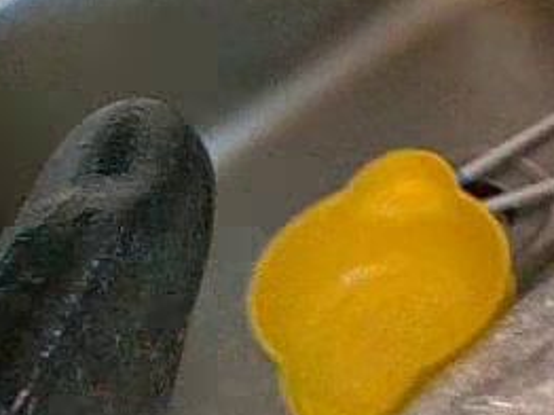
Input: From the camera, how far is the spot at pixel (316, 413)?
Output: Approx. 30.8 centimetres
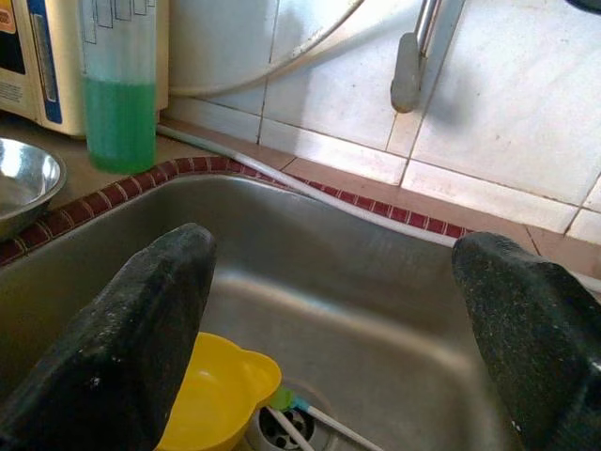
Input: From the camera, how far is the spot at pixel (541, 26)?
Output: Approx. 36.2 centimetres
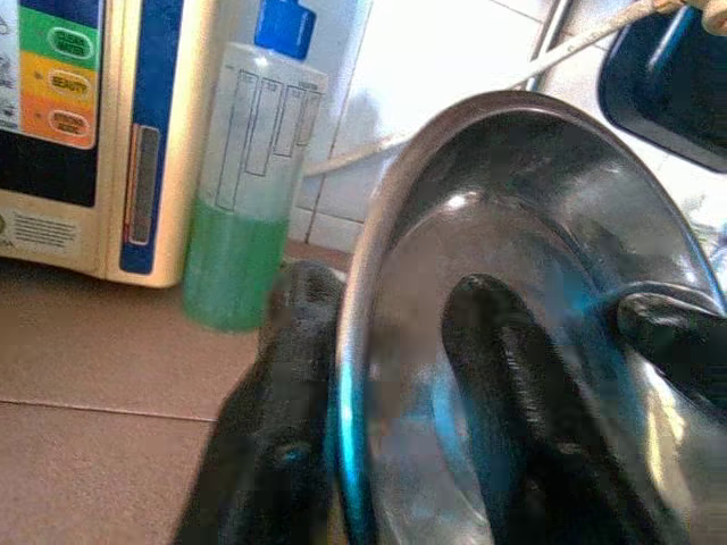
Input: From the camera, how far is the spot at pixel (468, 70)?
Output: Approx. 44.3 centimetres
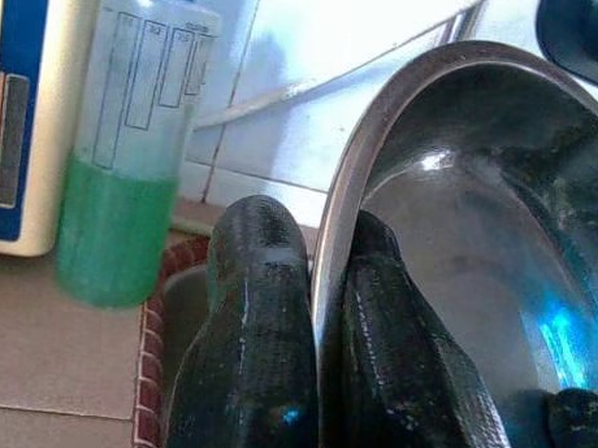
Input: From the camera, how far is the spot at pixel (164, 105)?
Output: Approx. 25.3 centimetres
